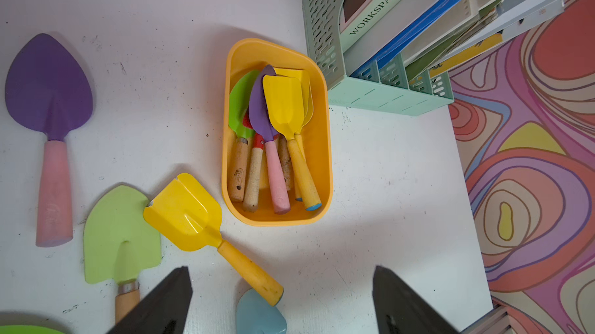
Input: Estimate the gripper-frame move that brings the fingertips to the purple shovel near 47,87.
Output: left: 10.4 inches; up: 1.6 inches; forward: 7.6 inches
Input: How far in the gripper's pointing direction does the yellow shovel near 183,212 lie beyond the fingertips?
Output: 6.3 inches
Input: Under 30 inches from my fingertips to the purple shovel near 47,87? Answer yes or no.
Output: yes
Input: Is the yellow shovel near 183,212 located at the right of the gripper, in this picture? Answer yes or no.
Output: no
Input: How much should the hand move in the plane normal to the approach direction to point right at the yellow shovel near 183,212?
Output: left: 4.9 inches; down: 4.0 inches
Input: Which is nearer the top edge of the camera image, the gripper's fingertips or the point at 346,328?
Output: the gripper's fingertips
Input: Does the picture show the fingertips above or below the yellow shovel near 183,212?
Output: below
